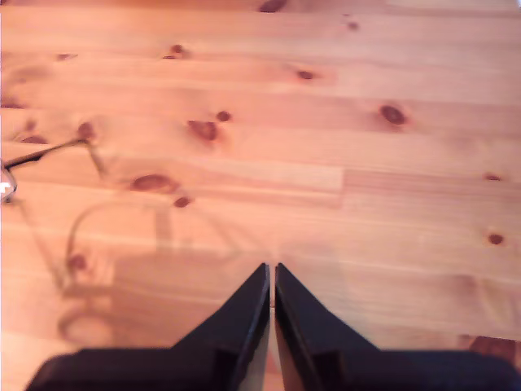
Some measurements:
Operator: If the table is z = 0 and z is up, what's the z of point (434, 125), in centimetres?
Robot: 0.0 cm
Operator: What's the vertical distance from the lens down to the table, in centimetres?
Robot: 30.3 cm
